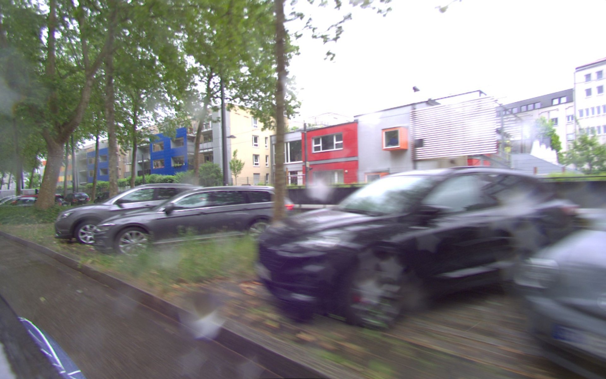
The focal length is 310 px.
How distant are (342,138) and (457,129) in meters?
10.3

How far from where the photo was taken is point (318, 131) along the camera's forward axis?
32495 mm

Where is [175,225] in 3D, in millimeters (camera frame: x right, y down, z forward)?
(-2696, 797, 6901)

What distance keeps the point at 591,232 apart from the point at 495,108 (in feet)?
76.0

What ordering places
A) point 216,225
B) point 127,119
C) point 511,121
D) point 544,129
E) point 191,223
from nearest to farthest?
point 191,223, point 216,225, point 127,119, point 511,121, point 544,129

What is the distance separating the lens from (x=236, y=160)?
38.4 metres

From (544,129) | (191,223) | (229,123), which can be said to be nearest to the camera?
(191,223)

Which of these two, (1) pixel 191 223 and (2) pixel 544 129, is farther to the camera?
(2) pixel 544 129

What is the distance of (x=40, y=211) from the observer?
1609cm

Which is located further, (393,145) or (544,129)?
(544,129)

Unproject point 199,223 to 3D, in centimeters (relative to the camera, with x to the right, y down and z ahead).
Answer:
(-222, 77, 706)

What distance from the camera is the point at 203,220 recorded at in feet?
23.1

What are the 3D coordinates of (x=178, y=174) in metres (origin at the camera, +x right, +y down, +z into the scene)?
(-16.05, -1.86, 42.09)

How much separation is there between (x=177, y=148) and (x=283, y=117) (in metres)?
45.9

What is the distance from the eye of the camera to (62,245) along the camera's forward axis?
7330 millimetres

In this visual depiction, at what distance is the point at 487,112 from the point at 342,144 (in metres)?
12.2

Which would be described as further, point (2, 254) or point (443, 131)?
point (443, 131)

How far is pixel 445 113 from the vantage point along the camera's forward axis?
24.0 m

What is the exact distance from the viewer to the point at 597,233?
251cm

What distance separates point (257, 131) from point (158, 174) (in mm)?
16916

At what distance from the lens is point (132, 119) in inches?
1123

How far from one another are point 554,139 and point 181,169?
55004 mm

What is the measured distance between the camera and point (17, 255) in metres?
7.18
